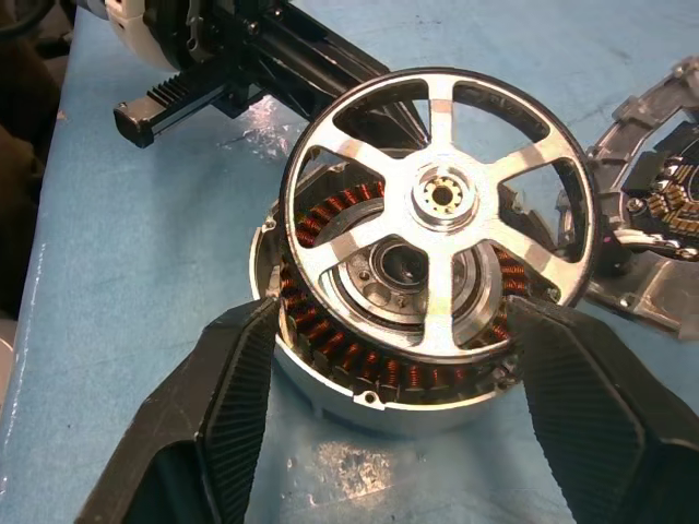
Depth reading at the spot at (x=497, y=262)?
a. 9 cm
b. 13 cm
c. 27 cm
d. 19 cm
b
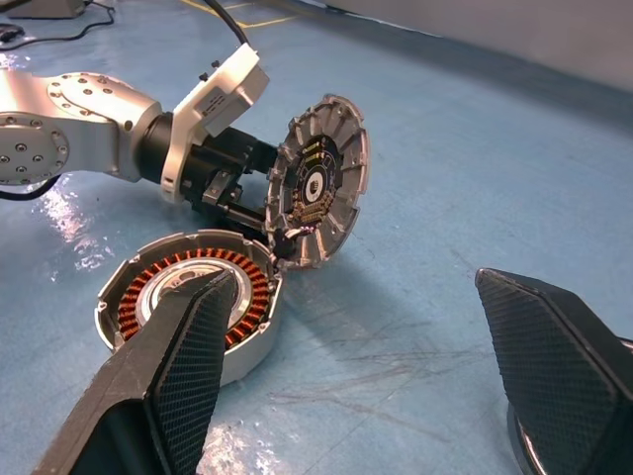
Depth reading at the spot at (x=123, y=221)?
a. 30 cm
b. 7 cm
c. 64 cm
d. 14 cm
a
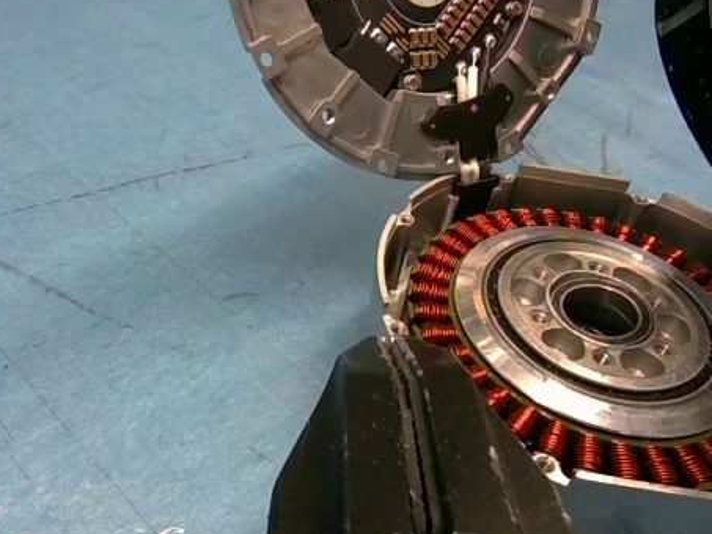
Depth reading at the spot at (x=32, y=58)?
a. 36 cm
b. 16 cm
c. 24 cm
c
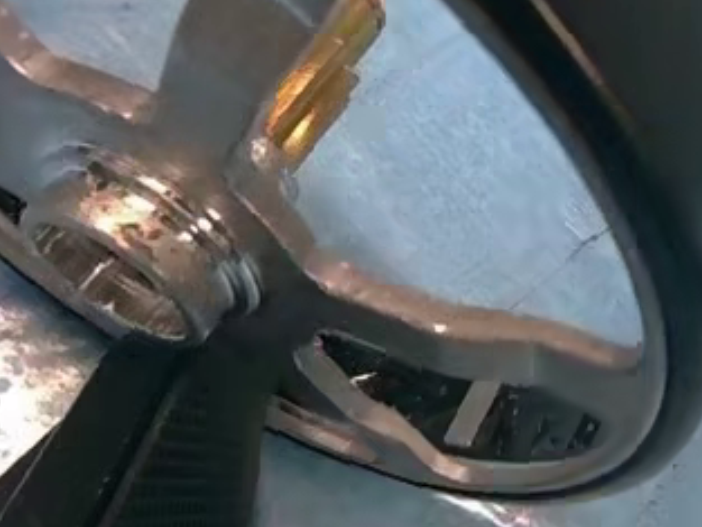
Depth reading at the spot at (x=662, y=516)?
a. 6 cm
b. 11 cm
b
